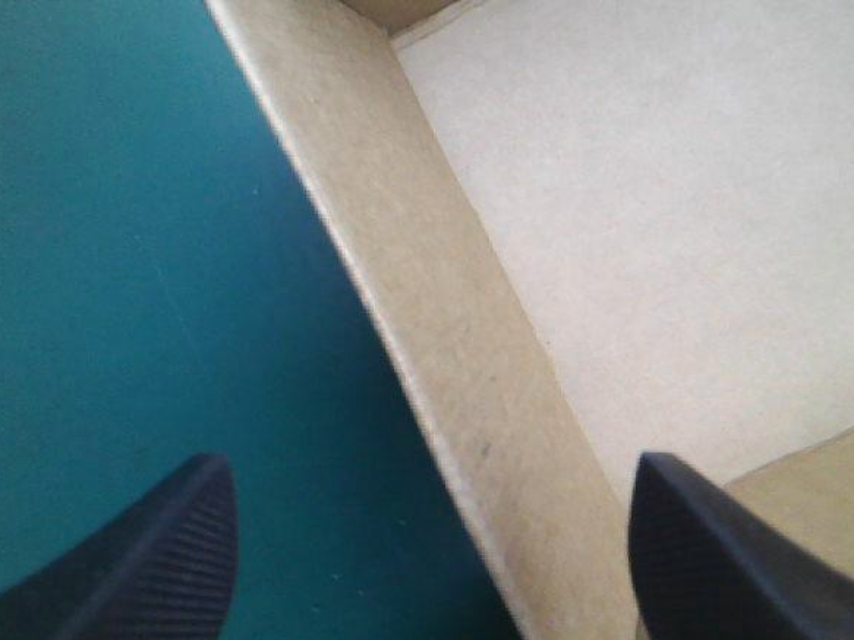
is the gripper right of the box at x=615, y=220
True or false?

False

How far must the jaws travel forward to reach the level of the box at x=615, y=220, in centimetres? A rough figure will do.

13 centimetres

